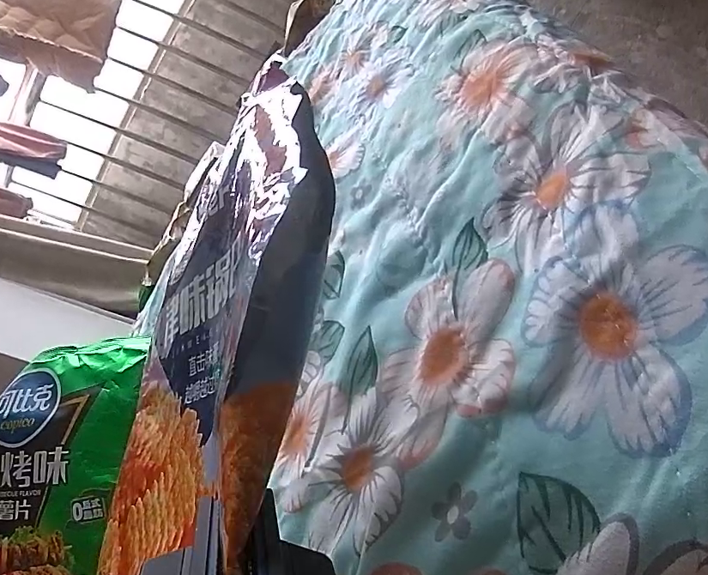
Depth-wise, of point (257, 66) and point (574, 143), the nearer is point (574, 143).
Looking through the camera, point (517, 371) is about 156 mm away.
Between point (420, 151) and point (234, 101), the one that comes first in depth is point (420, 151).
Looking through the camera, point (251, 421) is about 99 mm away.
The distance between the lens and point (414, 82) is 275 mm.
The Euclidean distance from point (414, 82) to point (251, 421) measures 231 mm.
